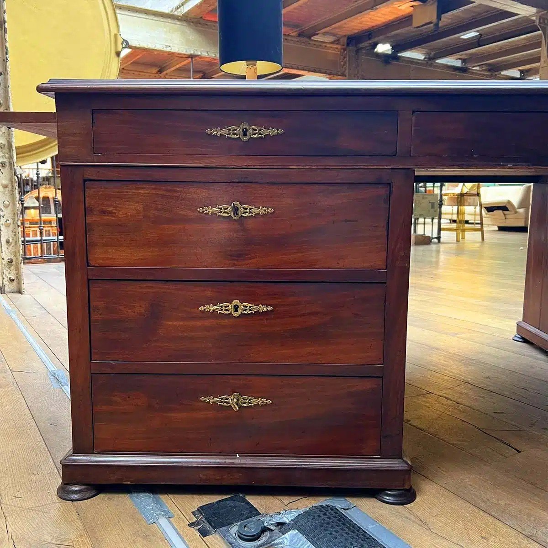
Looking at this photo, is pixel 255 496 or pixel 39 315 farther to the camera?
pixel 39 315

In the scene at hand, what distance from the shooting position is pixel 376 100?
37.5 inches

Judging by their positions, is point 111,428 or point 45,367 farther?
point 45,367

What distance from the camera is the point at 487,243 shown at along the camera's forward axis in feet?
23.1

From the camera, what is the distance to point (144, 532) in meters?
0.93

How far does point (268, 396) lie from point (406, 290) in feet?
1.15

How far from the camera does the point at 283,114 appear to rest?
96 cm

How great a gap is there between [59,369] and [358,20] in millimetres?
5512

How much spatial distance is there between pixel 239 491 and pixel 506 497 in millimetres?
550

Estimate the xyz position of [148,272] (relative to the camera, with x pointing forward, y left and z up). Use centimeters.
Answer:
(101, 25, 0)

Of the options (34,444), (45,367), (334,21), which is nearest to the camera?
(34,444)

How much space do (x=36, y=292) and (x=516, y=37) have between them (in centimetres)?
647

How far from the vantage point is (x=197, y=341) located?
1026 millimetres

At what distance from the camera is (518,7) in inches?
189

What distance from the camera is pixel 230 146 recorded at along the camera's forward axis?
97 centimetres

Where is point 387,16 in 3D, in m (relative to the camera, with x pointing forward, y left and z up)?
(5.83, -1.30, 2.94)

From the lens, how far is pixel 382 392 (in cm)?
103

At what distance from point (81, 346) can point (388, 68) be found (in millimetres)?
7075

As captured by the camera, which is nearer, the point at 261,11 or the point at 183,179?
the point at 183,179

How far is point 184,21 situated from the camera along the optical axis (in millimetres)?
5383

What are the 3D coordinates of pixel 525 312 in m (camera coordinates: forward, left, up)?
(2.18, -1.08, -0.16)

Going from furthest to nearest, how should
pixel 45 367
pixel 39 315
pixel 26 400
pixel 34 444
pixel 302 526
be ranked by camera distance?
pixel 39 315, pixel 45 367, pixel 26 400, pixel 34 444, pixel 302 526

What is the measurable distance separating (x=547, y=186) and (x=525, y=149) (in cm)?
111
